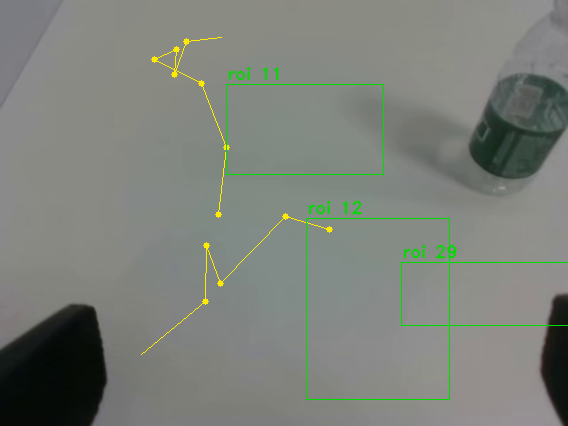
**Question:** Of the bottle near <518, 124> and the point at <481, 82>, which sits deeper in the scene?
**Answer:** the point at <481, 82>

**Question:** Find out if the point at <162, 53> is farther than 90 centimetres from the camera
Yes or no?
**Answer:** no

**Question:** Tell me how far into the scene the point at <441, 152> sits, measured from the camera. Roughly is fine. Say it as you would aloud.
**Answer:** forty-three centimetres

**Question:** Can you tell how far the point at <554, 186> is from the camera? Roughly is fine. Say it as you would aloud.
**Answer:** forty-one centimetres

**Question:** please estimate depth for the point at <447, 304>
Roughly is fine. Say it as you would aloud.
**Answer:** thirty-four centimetres

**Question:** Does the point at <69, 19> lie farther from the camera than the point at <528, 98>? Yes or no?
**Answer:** yes

